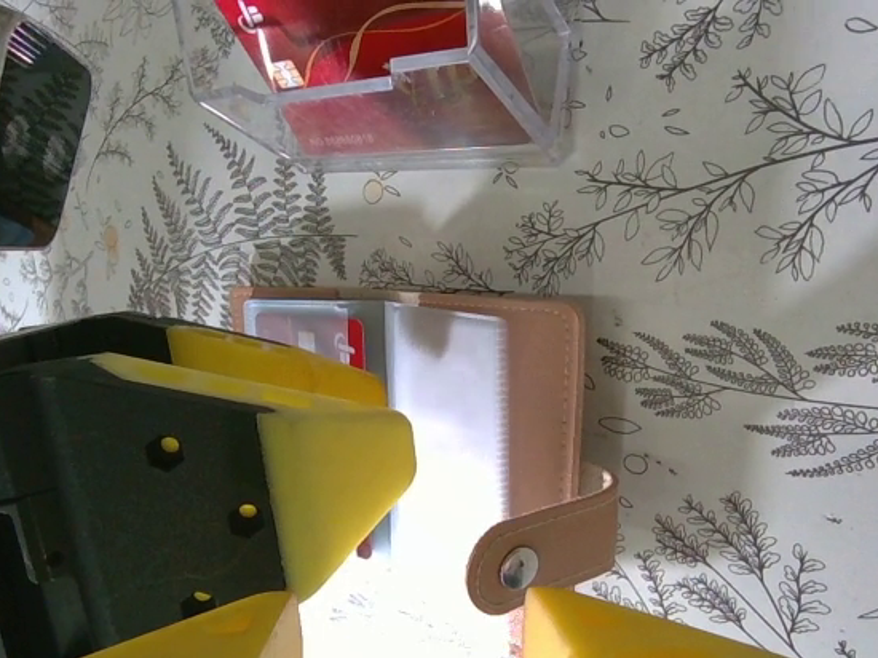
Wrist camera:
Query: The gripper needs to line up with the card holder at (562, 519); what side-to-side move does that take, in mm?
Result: right by 33mm
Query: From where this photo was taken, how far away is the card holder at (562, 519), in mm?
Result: 134mm
